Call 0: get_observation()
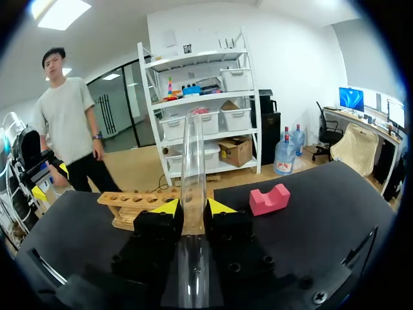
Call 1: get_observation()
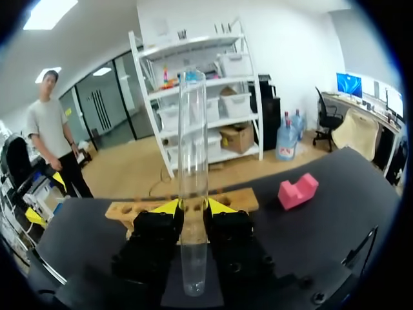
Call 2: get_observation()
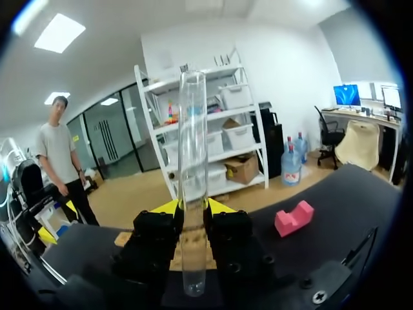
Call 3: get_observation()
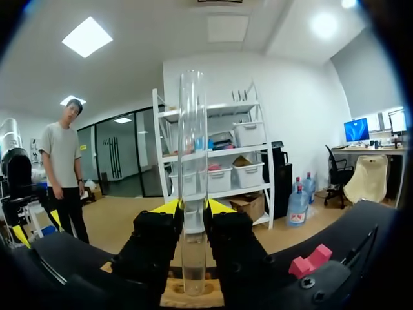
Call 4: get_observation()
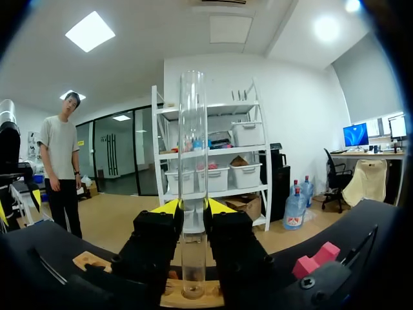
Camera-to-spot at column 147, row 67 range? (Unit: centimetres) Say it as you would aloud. Two hundred twelve centimetres
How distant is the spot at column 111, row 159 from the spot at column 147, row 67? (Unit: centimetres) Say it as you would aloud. Two hundred fifty-nine centimetres
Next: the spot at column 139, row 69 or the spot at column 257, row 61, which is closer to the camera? The spot at column 257, row 61
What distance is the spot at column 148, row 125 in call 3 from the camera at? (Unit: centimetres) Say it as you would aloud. Three hundred twenty-three centimetres
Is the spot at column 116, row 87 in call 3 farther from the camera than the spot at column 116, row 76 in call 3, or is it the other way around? The spot at column 116, row 87 in call 3
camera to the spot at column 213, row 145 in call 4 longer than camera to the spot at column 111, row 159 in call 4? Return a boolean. False
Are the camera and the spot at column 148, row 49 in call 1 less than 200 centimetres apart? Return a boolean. True
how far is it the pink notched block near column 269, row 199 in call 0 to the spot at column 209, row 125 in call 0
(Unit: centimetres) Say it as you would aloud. One hundred nineteen centimetres
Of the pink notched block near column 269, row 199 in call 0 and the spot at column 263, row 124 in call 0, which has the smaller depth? The pink notched block near column 269, row 199 in call 0
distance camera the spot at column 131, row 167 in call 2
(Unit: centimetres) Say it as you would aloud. Three hundred forty-one centimetres
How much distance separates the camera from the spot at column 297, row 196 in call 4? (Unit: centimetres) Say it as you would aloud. One hundred thirteen centimetres
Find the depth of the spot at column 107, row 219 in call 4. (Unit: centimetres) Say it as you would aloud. One hundred seventy-one centimetres
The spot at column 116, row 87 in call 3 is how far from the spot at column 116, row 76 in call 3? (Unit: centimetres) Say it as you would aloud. Fifty-three centimetres
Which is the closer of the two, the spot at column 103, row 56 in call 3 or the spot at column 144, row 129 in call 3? The spot at column 103, row 56 in call 3
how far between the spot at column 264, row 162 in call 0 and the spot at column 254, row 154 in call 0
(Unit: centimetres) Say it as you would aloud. Nineteen centimetres
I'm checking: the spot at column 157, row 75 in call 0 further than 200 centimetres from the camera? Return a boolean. False
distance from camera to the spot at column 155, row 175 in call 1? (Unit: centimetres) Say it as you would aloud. One hundred eighty-two centimetres
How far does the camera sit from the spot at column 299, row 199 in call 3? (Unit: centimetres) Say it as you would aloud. One hundred ten centimetres
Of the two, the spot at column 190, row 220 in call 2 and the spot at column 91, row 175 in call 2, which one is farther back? The spot at column 91, row 175 in call 2
